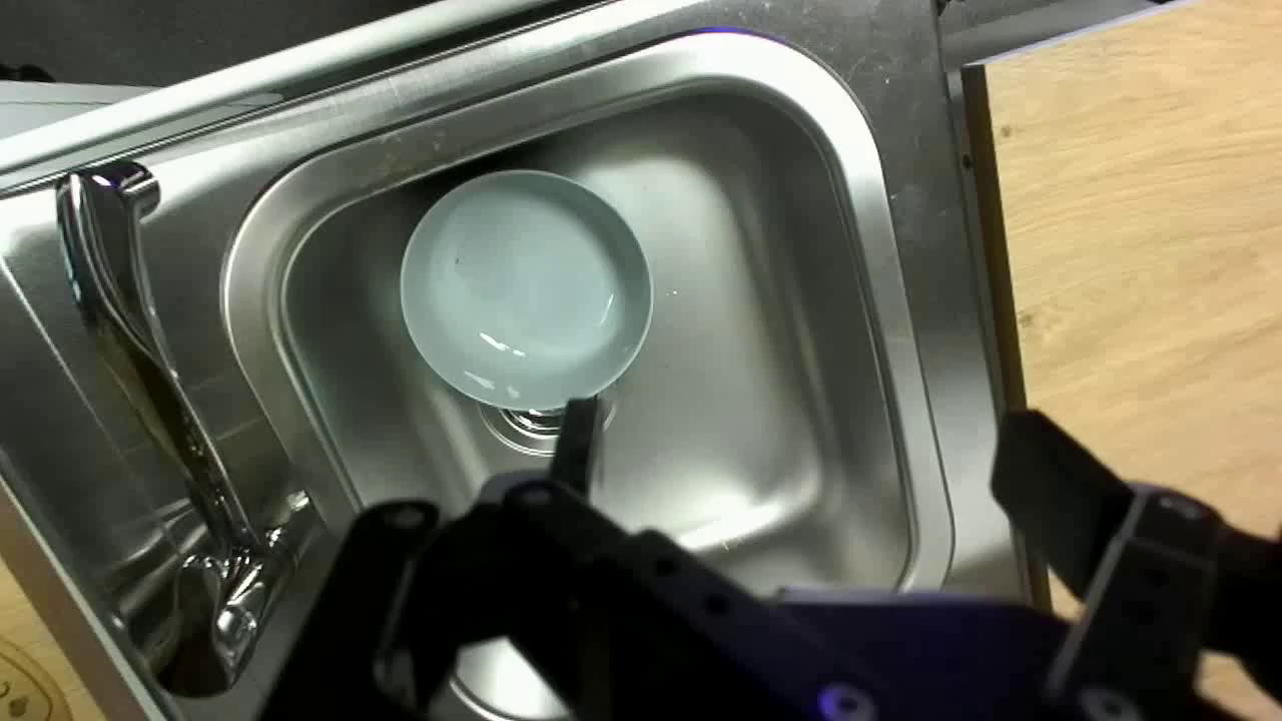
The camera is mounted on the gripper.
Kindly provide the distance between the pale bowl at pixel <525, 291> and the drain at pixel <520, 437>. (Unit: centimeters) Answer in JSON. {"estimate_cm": 12.5}
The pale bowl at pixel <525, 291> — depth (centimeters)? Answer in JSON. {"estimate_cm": 57.2}
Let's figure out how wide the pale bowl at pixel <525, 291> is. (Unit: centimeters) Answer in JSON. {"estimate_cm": 18.3}
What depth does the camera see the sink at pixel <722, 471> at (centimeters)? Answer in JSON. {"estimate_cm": 64.1}
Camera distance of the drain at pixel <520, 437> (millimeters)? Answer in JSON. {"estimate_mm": 613}
